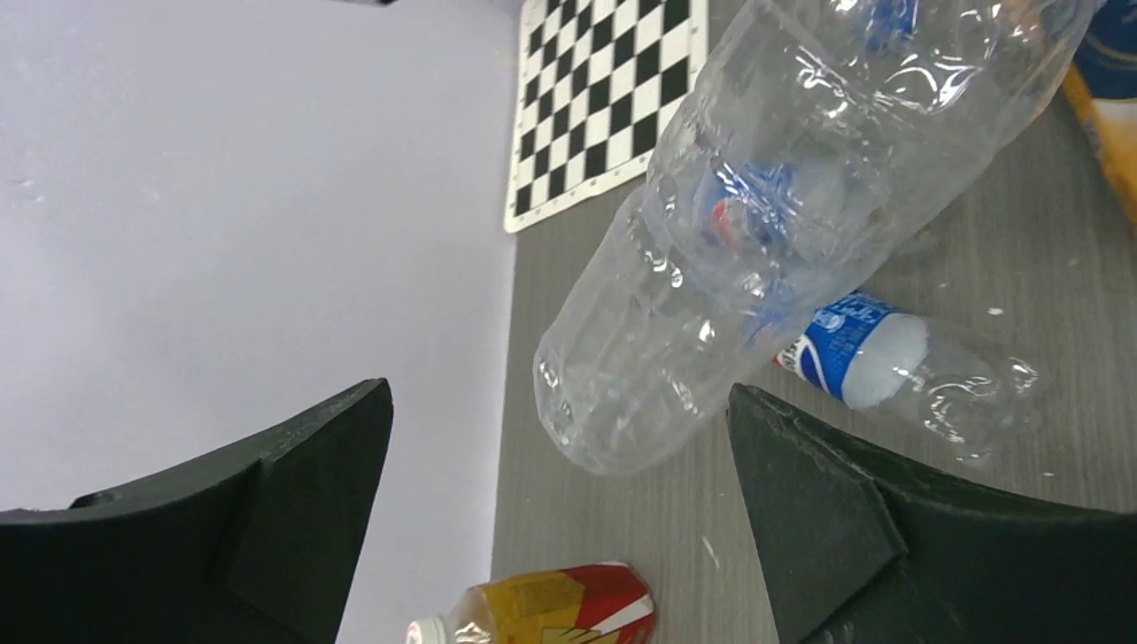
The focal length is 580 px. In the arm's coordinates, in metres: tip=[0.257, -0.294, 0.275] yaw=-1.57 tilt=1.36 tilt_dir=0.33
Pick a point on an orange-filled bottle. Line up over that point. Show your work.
Orange-filled bottle: pixel (582, 604)
Spot straight below the gripper: (939, 441)
Gap right in the image ≈ -0.254 m
Gap up in the image ≈ -0.094 m
Image right, in the arm's axes = (cos(yaw), sin(yaw)) = (cos(-1.57), sin(-1.57)) = (0.001, -1.000)
Image up, in the arm's axes = (-sin(yaw), cos(yaw)) = (1.000, 0.001)
Move = gap right × image right + gap up × image up = -0.254 × (0.001, -1.000) + (-0.094) × (1.000, 0.001) = (-0.094, 0.254) m
New position = tip + move = (0.257, -0.294) + (-0.094, 0.254) = (0.163, -0.040) m
Length of the move = √((-0.094)² + 0.254²) = 0.271 m
Already lined up (within 0.02 m)? 0.271 ≥ 0.02, so no
